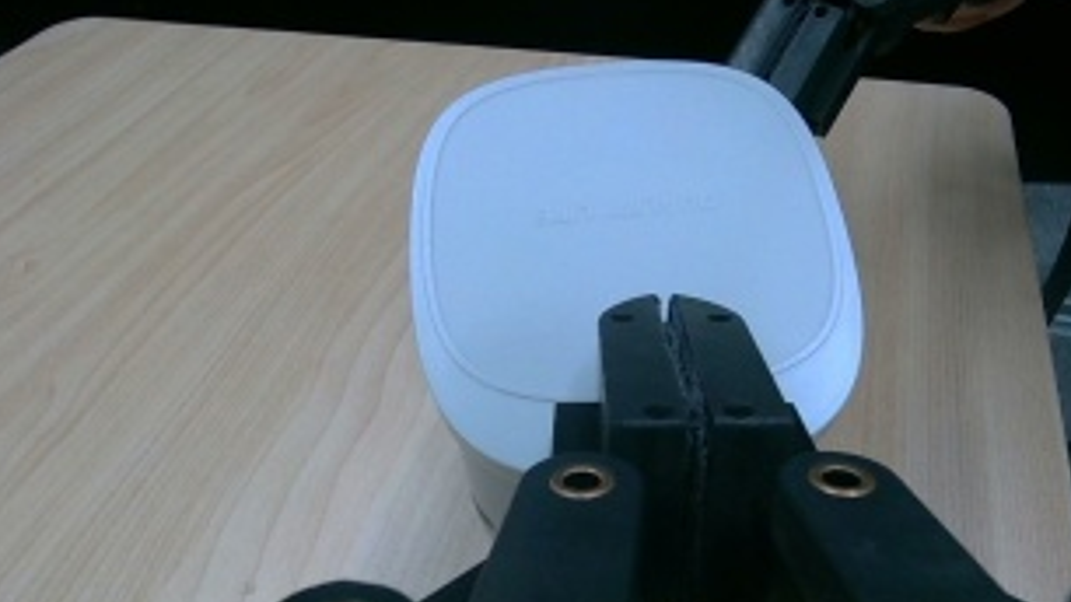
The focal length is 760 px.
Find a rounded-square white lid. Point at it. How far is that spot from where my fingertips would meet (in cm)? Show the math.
Where the fingertips would meet: at (677, 388), depth ~ 11.2 cm
Rounded-square white lid: at (628, 218), depth ~ 13.9 cm
Forward = object depth - fingertip depth = 13.9 - 11.2 = 2.7 cm
Right of the fingertips ~ -0.6 cm
Down from the fingertips ~ -3.1 cm
Straight-line distance = sqrt(forward**2 + right**2 + down**2) = sqrt(2.7**2 + (-0.6)**2 + (-3.1)**2) = 4.2 cm
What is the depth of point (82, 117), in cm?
42.1
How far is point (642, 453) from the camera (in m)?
0.085
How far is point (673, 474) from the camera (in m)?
0.085
